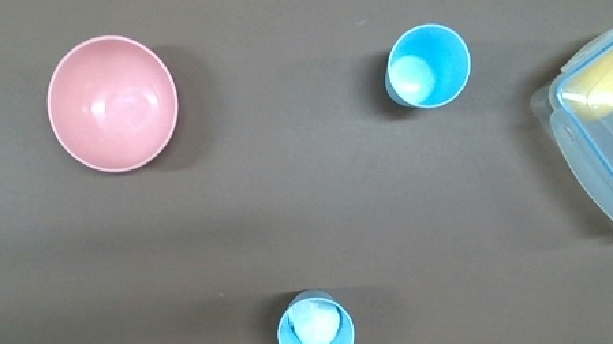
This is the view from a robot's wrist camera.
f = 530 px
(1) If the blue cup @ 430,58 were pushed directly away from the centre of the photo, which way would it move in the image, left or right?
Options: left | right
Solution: right
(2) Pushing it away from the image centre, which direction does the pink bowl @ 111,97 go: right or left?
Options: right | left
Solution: left
